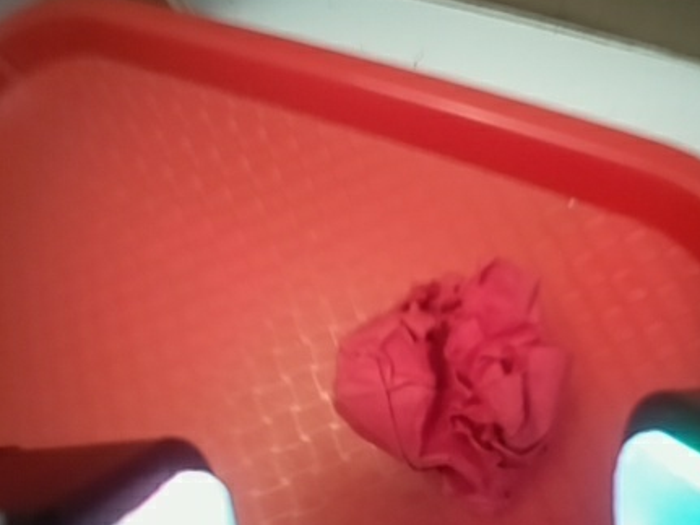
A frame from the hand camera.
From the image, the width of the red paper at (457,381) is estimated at 4.2 centimetres.
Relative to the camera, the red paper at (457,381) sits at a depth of 10.6 centimetres.
